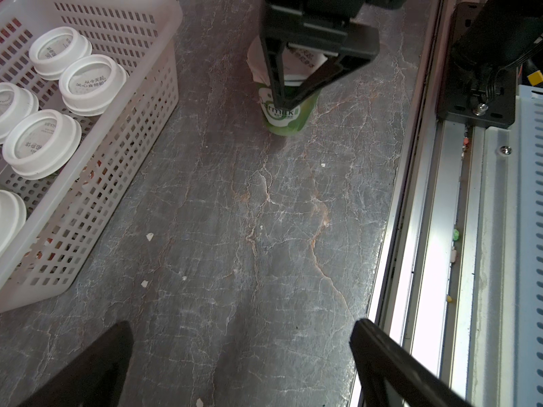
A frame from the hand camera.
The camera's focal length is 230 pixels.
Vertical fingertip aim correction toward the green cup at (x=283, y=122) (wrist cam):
Up
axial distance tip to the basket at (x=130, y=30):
29 centimetres
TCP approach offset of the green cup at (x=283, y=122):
17 centimetres
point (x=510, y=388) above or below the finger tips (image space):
Below
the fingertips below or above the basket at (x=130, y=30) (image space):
Below
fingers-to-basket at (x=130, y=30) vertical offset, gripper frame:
Up 14 centimetres
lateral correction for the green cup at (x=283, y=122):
Right
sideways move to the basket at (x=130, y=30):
Left 15 centimetres
